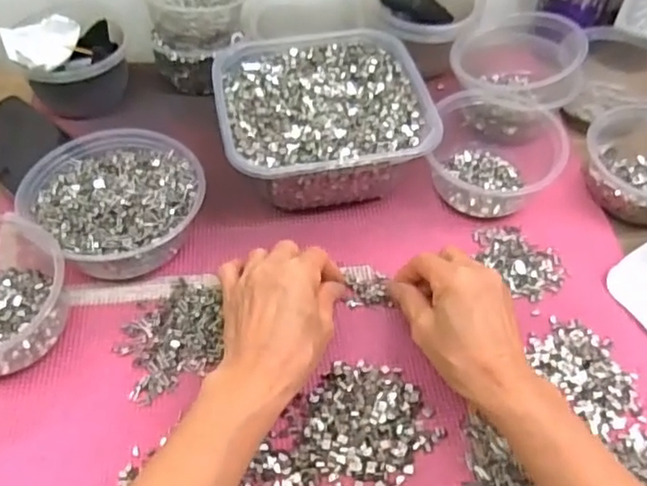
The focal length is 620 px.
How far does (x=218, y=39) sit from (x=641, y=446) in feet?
1.62

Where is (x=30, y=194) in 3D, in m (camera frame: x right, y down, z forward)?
(-0.226, -0.037, 0.474)

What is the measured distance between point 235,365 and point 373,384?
103 millimetres

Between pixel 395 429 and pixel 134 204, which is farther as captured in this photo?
pixel 134 204

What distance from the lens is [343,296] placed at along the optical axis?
0.48 meters

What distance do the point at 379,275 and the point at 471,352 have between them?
0.13 meters

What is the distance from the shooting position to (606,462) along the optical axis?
335 mm

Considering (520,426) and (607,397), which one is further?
(607,397)

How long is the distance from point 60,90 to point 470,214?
40.2 centimetres

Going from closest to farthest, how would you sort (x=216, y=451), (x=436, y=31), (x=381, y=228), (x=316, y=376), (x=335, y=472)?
(x=216, y=451), (x=335, y=472), (x=316, y=376), (x=381, y=228), (x=436, y=31)

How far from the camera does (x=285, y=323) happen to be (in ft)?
1.28

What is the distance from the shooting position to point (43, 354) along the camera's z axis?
1.442ft

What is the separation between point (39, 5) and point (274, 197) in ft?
1.12

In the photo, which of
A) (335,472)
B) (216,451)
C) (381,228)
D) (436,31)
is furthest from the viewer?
(436,31)

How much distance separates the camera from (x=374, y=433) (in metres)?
0.40

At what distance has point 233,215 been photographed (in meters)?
0.53

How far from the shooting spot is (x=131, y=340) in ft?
1.48

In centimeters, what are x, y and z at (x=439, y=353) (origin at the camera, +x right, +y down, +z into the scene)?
(7.3, 7.0, 39.0)

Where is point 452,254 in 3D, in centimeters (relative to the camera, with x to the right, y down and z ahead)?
(9.2, 0.8, 44.1)

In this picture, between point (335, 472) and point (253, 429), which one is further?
point (335, 472)

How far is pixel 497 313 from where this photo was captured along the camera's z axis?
0.39m

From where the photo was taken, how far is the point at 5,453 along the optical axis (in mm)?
397

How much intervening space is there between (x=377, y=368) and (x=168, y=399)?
0.486ft
